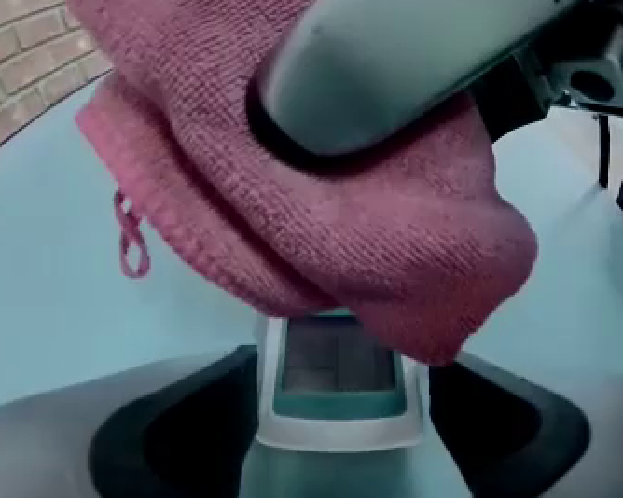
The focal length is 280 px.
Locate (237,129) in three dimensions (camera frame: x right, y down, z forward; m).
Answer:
(-0.015, -0.024, 0.053)

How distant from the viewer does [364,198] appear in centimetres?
5.9

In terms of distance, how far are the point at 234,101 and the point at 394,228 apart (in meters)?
0.04

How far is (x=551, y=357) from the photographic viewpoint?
10.0cm

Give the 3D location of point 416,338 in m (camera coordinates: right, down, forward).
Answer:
(0.027, 0.024, 0.070)

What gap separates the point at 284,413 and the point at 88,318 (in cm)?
11.8

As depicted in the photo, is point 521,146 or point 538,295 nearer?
point 538,295

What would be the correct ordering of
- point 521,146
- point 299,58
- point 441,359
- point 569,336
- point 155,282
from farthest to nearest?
point 521,146 > point 155,282 > point 569,336 > point 441,359 > point 299,58

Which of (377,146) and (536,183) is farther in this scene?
(536,183)

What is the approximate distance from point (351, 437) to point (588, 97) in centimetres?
16.8

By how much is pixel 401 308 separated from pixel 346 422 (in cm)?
4.6

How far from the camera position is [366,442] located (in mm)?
81

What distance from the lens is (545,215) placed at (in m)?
0.15

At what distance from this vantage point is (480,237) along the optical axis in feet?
0.20

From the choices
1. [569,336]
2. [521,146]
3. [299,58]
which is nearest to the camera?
[299,58]

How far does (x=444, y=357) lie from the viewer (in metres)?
0.07

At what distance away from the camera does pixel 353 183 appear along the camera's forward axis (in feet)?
0.19

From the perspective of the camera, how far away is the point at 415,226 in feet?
0.20

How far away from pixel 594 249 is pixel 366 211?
179 millimetres

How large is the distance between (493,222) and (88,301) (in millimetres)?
190

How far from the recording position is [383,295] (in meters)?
0.07

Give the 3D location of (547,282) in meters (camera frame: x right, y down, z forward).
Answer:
(0.124, 0.022, 0.122)

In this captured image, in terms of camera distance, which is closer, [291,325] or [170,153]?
[170,153]
